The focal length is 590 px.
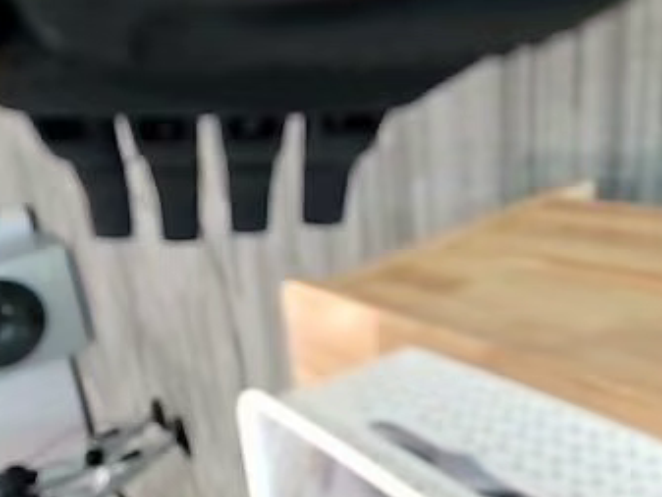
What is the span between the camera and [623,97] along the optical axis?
67.4 cm

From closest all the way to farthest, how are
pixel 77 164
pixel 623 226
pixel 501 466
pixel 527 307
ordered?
pixel 77 164
pixel 501 466
pixel 527 307
pixel 623 226

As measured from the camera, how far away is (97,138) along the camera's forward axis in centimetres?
12.5

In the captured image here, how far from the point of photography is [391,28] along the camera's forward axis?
0.066 metres

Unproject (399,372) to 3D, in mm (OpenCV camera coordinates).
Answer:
(44, 81, 400)

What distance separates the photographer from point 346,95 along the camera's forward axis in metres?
0.097

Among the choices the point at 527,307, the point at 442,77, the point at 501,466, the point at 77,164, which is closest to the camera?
the point at 442,77

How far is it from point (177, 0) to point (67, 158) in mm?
84

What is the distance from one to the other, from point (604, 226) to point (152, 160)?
0.517m

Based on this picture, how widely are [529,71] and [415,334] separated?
44.4 centimetres

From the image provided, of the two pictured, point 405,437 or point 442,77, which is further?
point 405,437

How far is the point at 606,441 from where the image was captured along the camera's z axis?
328 millimetres

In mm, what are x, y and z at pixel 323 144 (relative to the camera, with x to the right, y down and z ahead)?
(-2, -27, 150)

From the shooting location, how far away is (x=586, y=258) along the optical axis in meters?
0.511

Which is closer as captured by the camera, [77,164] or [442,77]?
[442,77]

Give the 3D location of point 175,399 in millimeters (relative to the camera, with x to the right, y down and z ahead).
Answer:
(-524, 509, 1940)

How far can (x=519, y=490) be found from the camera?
0.976 ft

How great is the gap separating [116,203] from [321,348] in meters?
0.385

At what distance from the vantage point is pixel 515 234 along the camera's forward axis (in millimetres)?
589

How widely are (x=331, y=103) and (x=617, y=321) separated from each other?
372 mm

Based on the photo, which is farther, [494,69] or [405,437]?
[494,69]

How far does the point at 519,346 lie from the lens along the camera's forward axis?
1.293ft

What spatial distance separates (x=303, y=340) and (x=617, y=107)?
0.432 m
